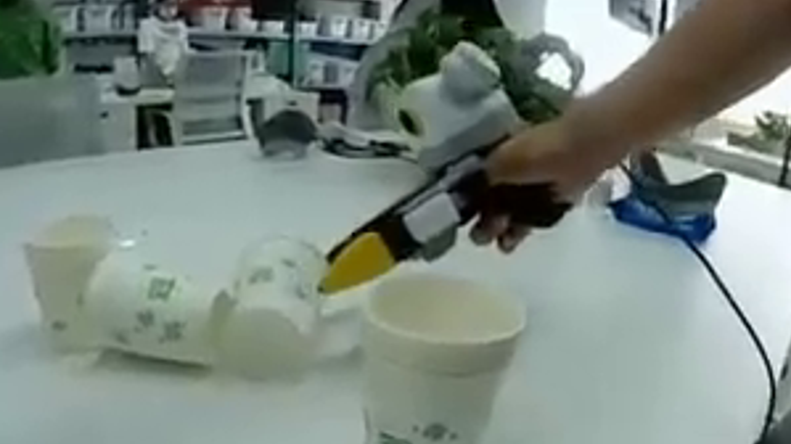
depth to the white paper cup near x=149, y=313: 13.0 inches
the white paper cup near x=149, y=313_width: 2.2 inches
